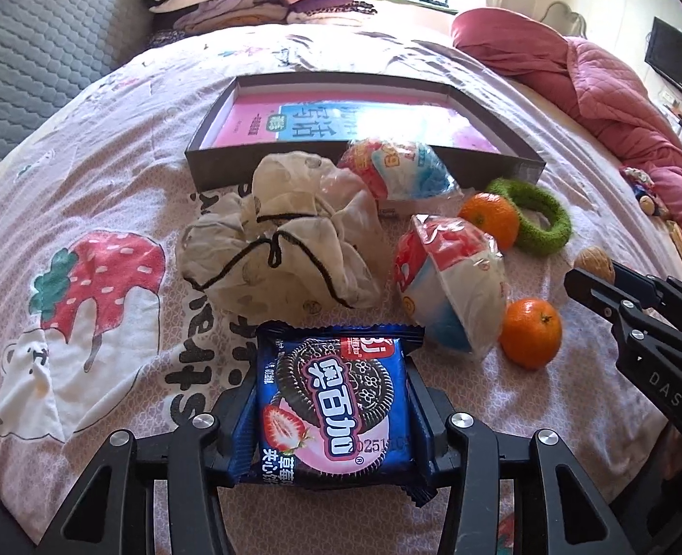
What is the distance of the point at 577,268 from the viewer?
13.6 centimetres

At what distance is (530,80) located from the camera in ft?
1.96

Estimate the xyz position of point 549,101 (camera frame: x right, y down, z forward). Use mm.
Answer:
(594, -507, 581)

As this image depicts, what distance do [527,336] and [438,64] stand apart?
24.59 inches

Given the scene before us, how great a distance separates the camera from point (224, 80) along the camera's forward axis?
347 mm

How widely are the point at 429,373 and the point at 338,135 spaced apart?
216 millimetres

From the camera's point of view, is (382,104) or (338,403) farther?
(382,104)

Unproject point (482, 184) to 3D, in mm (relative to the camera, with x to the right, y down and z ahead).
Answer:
(119, -78, 222)

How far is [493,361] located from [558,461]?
0.286 feet

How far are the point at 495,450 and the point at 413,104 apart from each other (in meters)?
0.39

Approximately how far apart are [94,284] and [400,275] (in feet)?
0.58

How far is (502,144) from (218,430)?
0.34 metres

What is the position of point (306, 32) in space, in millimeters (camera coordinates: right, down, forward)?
(-92, -689, 621)

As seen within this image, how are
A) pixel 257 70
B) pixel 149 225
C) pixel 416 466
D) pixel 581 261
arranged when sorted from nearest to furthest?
pixel 416 466 < pixel 581 261 < pixel 149 225 < pixel 257 70

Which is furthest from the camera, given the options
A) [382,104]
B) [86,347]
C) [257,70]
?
[257,70]

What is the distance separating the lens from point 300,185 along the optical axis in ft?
0.43

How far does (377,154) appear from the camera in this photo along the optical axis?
152 mm

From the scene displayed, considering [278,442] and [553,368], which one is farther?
[553,368]

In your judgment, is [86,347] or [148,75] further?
[148,75]

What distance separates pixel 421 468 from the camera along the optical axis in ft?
0.23

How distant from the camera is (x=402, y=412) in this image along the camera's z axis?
0.282 ft

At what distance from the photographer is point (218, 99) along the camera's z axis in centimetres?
24.5

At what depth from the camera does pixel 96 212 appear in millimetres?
178
